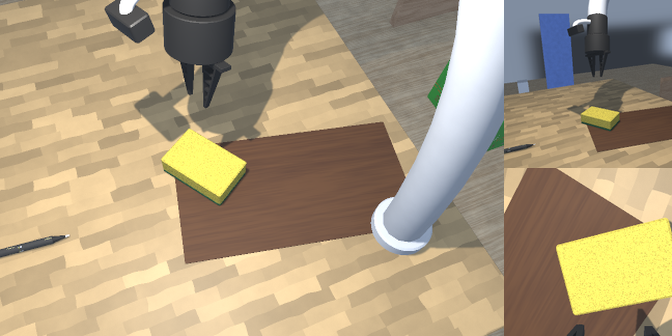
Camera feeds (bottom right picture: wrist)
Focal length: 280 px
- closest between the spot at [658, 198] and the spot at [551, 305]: the spot at [658, 198]
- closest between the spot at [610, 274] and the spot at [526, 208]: the spot at [610, 274]
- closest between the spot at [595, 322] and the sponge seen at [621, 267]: the sponge seen at [621, 267]
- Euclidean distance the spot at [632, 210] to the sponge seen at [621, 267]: 6.7cm
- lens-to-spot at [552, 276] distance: 32.4cm
